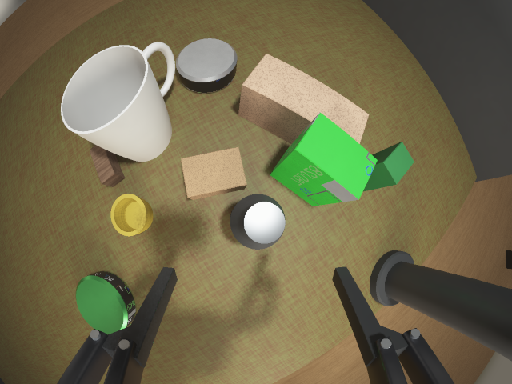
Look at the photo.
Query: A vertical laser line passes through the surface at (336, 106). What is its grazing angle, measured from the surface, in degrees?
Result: 90 deg
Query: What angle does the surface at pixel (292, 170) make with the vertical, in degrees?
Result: 0 deg
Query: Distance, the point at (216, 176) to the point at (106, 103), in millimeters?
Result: 165mm
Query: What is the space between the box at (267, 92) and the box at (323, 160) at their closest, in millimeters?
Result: 8mm
